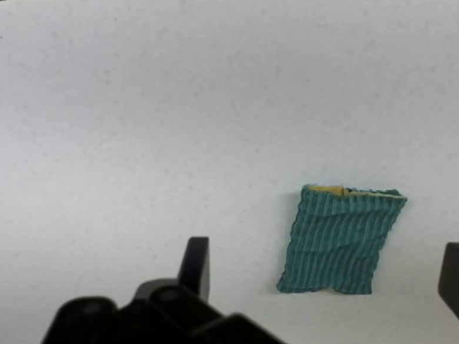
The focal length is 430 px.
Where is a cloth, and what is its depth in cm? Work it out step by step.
Pixel: (345, 218)
Edge pixels: (291, 229), (379, 251)
Apparent span = sqrt((379 - 291)**2 + (251 - 229)**2) = 91 px
True span ~ 7.7 cm
Depth = focal length * true span / apparent span = 430 * 7.7 / 91 = 36.4 cm
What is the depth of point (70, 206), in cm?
37.2
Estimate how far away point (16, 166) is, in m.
0.36
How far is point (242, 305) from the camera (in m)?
0.41
